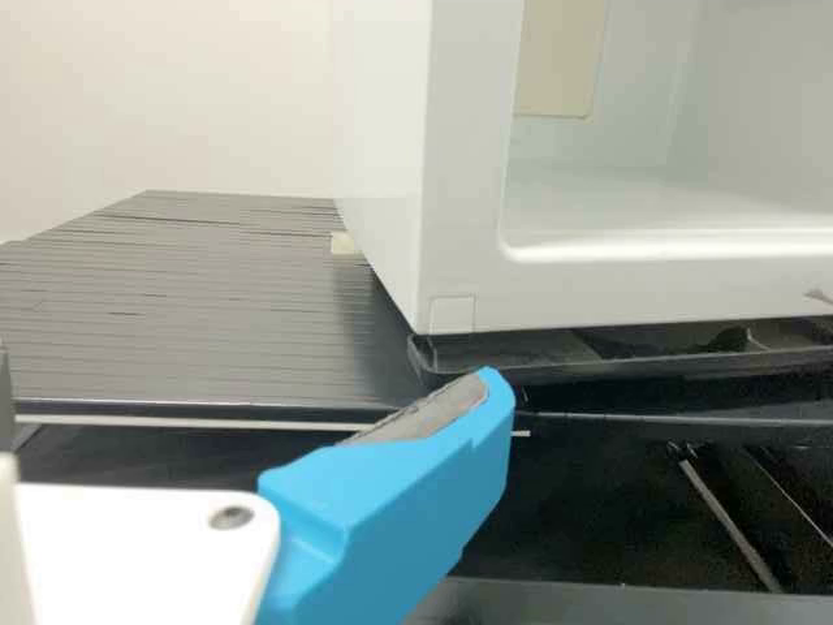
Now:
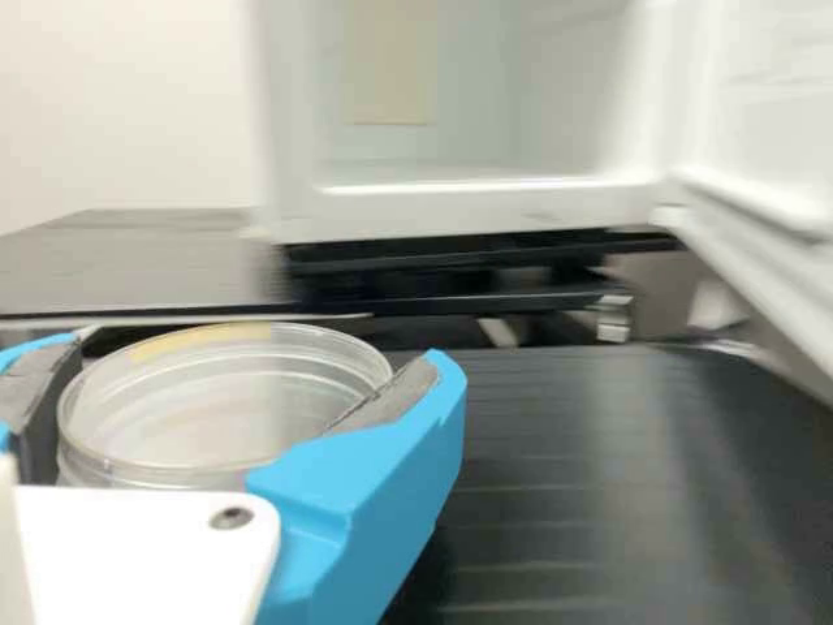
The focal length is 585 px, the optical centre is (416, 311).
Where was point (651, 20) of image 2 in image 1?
out of view
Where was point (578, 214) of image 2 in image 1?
out of view
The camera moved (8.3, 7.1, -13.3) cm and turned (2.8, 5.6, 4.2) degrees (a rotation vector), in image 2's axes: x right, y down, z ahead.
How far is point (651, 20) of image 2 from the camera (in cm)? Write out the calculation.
Same point in image 1: out of view, so can't triangulate
Depth by eye ~ 42.6 cm
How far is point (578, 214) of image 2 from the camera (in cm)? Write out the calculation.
Same point in image 1: out of view, so can't triangulate
Depth by eye ~ 45.1 cm
